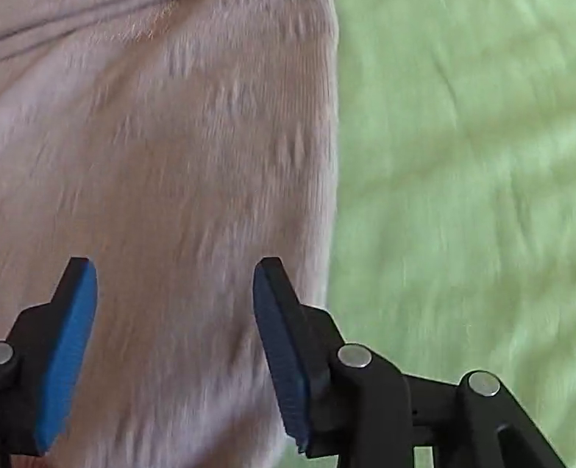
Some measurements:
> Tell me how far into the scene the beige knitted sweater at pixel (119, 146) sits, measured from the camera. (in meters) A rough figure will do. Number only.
0.21
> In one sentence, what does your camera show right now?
A soft, brownish-grey piece of fabric lies on a light green cloth, with my black and blue gripper fingers at the bottom of the view.
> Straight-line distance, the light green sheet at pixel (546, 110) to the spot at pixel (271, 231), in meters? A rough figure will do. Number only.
0.12
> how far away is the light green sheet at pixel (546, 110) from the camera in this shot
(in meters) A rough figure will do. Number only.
0.15
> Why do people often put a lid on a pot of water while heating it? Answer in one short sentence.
A lid traps heat, so the water boils sooner.
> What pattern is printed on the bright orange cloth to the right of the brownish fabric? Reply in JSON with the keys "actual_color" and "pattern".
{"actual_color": "light green, not orange", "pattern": "none visible, it looks plain"}
